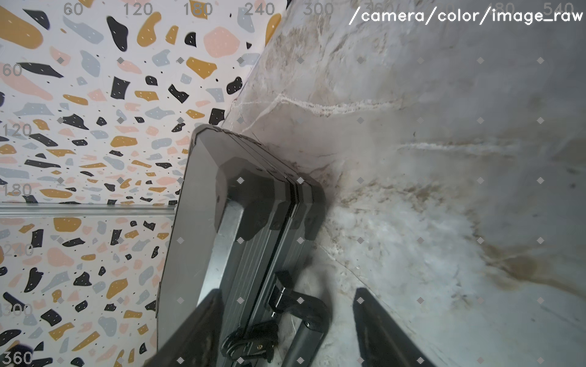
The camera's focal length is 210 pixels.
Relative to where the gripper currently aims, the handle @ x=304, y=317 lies 14 millimetres right and 101 millimetres down.
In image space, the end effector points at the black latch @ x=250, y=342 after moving down.
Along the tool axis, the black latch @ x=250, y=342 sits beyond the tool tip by 52 millimetres.
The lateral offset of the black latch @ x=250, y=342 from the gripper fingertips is 38 millimetres left.
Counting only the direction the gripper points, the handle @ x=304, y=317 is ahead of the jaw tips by 55 millimetres.
